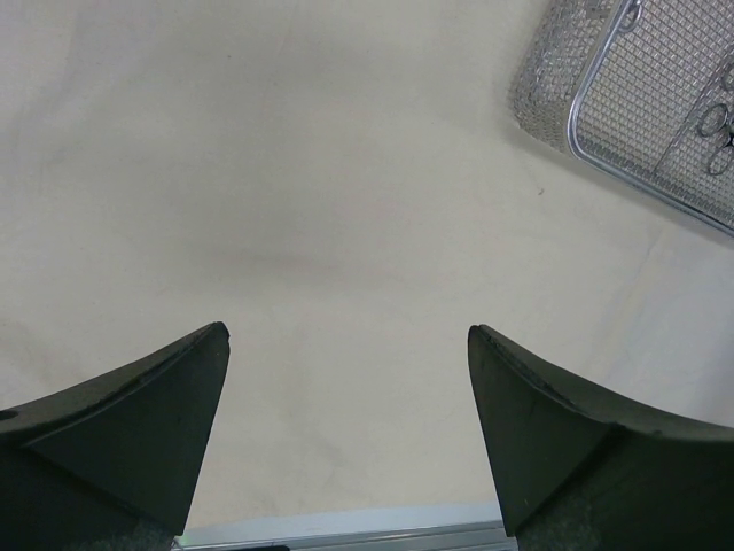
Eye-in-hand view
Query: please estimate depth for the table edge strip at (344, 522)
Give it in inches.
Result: 17 inches
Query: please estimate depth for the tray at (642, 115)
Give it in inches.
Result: 13 inches
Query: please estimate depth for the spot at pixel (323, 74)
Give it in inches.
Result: 10 inches
